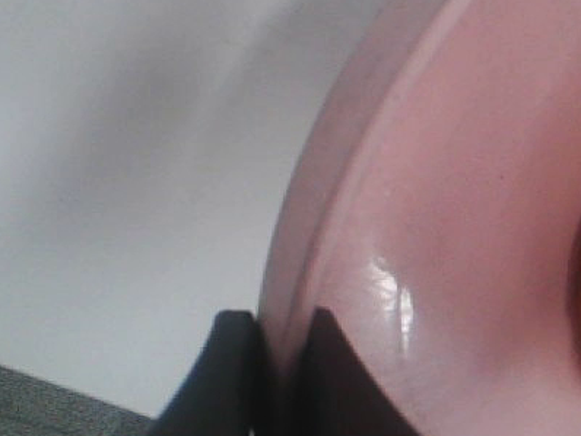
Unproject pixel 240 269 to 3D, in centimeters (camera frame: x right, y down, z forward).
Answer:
(-1.8, 1.8, 25.5)

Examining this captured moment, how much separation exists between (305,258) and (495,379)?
6.9 cm

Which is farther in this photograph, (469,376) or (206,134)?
(206,134)

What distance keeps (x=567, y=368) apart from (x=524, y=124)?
5.3 centimetres

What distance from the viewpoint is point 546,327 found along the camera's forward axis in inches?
5.76

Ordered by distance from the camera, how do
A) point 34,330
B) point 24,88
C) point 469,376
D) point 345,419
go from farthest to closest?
point 34,330 → point 24,88 → point 469,376 → point 345,419

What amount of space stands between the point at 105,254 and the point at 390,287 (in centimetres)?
13.0

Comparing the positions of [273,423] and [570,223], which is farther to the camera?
[570,223]

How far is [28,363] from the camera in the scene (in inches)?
9.01

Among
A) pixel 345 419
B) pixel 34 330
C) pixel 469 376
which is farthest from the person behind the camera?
pixel 34 330

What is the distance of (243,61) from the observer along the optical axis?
0.234 metres

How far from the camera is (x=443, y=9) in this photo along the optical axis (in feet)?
0.269

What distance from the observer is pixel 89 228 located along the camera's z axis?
0.224 meters

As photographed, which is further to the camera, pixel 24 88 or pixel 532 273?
pixel 24 88

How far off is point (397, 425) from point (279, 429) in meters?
0.022

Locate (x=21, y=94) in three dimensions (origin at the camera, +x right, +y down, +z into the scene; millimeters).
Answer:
(-76, -35, 203)

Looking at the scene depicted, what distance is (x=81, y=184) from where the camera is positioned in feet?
0.719

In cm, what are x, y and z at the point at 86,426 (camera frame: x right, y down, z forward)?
(-29.7, 30.4, 108.0)

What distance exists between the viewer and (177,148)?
231mm

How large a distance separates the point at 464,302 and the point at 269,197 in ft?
0.416

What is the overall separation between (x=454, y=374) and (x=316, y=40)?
0.142 m

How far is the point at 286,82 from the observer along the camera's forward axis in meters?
0.244

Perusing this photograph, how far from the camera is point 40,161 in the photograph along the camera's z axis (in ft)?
0.693
